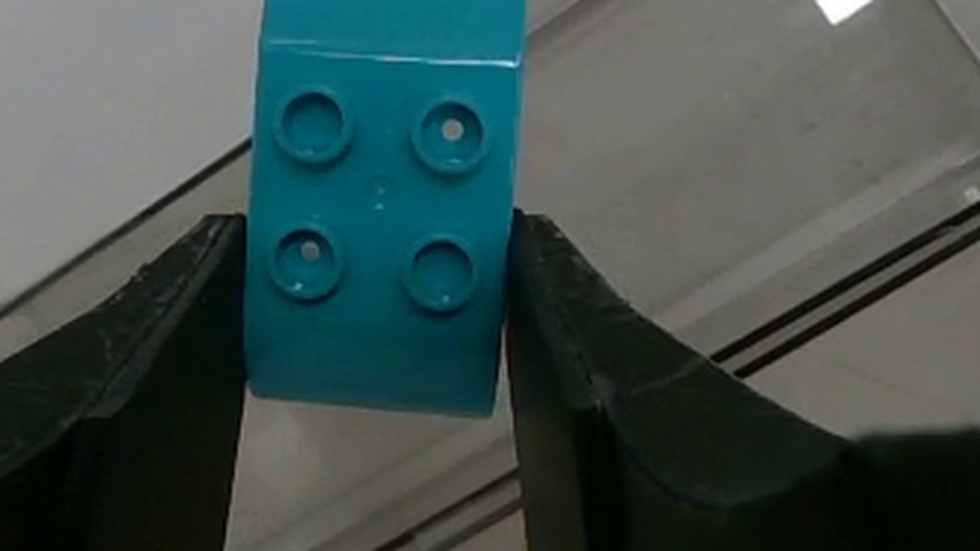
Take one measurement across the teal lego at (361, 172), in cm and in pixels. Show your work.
Real size ≈ 3.2 cm
Edge pixels: (254, 165), (514, 182)
Size in pixels = √((514 - 254)² + (182 - 165)²) = 261 px
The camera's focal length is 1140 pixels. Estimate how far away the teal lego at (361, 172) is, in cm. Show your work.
Depth = focal length × real size / size in pixels = 1140 × 3.2 / 261 = 14.0 cm
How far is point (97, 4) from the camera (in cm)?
28.9
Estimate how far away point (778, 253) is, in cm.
24.0
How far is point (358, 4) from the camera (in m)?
0.142
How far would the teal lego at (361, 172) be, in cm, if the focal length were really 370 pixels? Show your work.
Depth = focal length × real size / size in pixels = 370 × 3.2 / 261 = 4.5 cm
